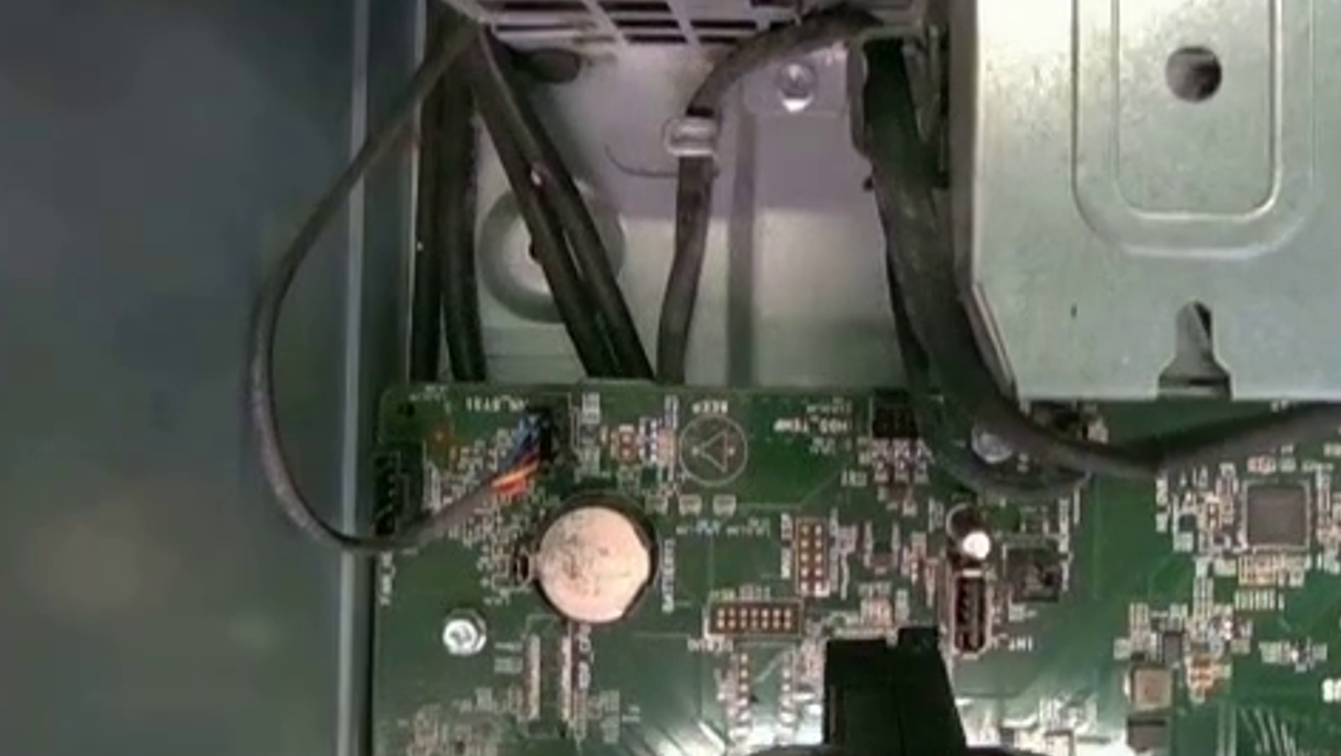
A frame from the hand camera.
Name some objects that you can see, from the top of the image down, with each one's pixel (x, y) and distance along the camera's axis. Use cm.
- black cable: [828, 27], 17.4 cm
- silver screw: [796, 83], 21.5 cm
- black cable: [455, 166], 21.7 cm
- black cable: [555, 214], 21.2 cm
- black cable: [424, 336], 21.2 cm
- black cable: [947, 450], 19.9 cm
- silver screw: [461, 632], 19.9 cm

